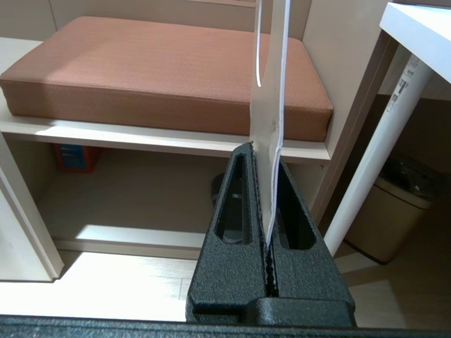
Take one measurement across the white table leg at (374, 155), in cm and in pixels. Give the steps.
True size ~ 3.8 cm
Edge pixels: (365, 151), (385, 161)
Size in pixels = sqrt((385 - 365)**2 + (161 - 151)**2) = 22 px
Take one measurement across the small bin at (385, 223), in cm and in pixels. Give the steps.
True size ~ 32.7 cm
Edge pixels: (367, 256), (419, 163)
Size in pixels = sqrt((419 - 367)**2 + (256 - 163)**2) = 107 px
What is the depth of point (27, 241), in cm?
69.6
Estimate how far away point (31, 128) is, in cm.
62.8
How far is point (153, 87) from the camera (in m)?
0.613
